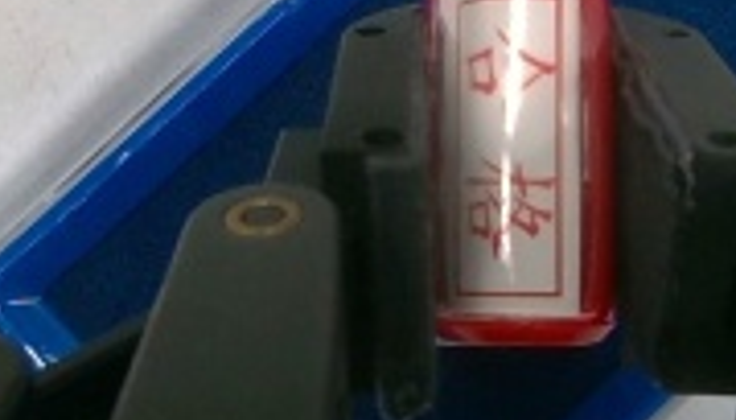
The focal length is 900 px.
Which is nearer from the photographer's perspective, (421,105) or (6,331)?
(421,105)

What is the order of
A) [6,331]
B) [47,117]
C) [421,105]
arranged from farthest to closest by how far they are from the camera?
[47,117] > [6,331] > [421,105]

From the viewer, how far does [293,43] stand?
0.137 metres

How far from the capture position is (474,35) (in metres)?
0.102

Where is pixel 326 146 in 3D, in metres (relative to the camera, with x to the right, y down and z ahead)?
(-0.004, -0.006, 0.086)

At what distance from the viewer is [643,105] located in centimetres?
9.4

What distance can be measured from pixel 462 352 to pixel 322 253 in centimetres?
5.7

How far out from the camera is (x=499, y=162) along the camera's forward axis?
3.95 inches

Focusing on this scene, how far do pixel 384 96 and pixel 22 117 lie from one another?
0.088 metres

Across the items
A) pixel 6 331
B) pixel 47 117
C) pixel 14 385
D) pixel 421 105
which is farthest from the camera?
pixel 47 117

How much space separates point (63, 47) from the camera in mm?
158

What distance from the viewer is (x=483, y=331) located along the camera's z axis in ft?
0.335

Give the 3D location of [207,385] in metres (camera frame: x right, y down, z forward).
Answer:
(-0.011, 0.012, 0.063)

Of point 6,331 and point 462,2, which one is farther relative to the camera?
point 6,331

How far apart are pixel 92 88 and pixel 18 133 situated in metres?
0.015

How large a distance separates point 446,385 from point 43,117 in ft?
0.272

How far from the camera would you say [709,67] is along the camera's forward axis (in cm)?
9.4

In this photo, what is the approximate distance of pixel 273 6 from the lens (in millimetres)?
136

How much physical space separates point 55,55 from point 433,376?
100 millimetres

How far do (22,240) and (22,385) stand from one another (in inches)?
2.90

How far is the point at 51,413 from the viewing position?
0.075 m

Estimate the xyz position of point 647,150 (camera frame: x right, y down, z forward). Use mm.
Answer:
(29, -6, 91)

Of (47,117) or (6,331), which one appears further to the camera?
(47,117)
